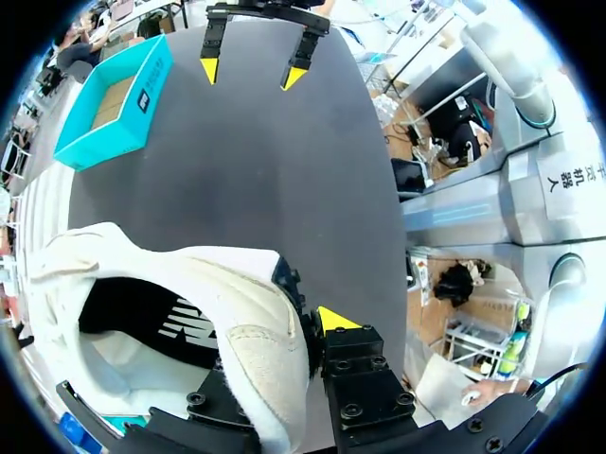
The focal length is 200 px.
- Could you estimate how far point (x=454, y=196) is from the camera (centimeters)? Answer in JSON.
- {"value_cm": 55.6}
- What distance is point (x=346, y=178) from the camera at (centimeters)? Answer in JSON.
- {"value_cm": 45.6}
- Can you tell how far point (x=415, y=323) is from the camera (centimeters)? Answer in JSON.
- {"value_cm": 130.7}
